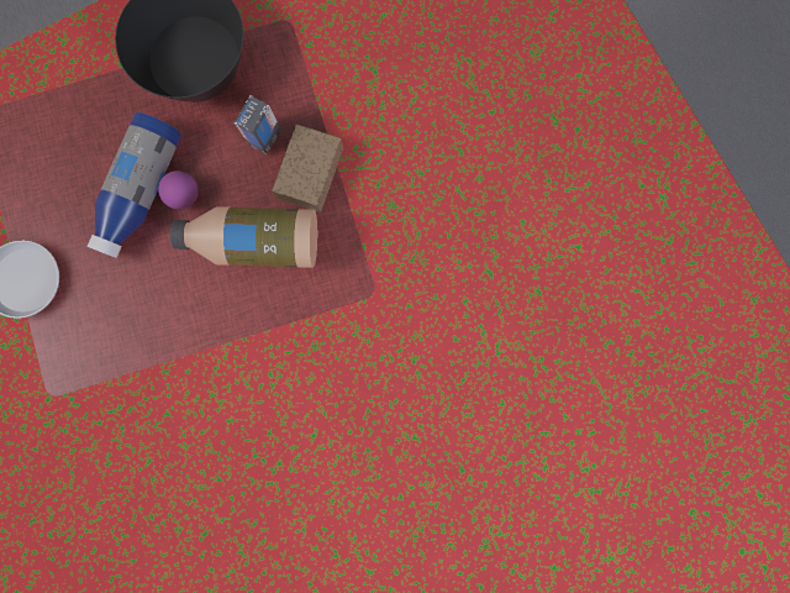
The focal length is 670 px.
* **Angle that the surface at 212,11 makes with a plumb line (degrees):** 20
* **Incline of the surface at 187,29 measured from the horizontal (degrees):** 0
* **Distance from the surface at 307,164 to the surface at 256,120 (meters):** 0.069
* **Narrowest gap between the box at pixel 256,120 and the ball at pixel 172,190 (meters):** 0.068
